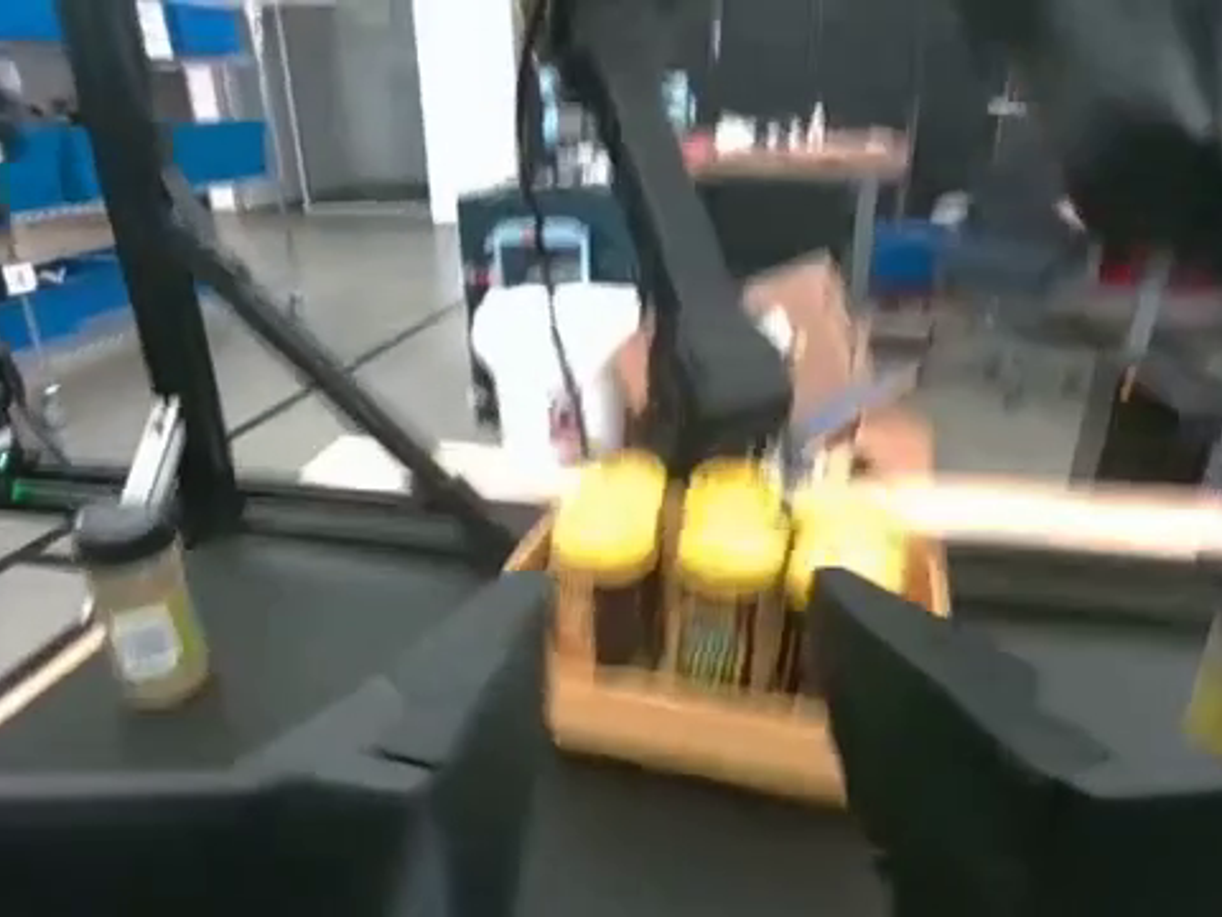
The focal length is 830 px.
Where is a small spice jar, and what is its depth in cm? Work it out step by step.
Pixel: (604, 533)
Edge pixels: (550, 555), (657, 560)
Apparent size = sqrt((657 - 550)^2 + (560 - 555)^2) = 107 px
Actual size: about 4.9 cm
Depth = focal length * actual size / apparent size = 830 * 4.9 / 107 = 38.0 cm
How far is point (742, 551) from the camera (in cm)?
35.7
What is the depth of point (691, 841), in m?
0.348
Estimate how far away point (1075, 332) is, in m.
3.447
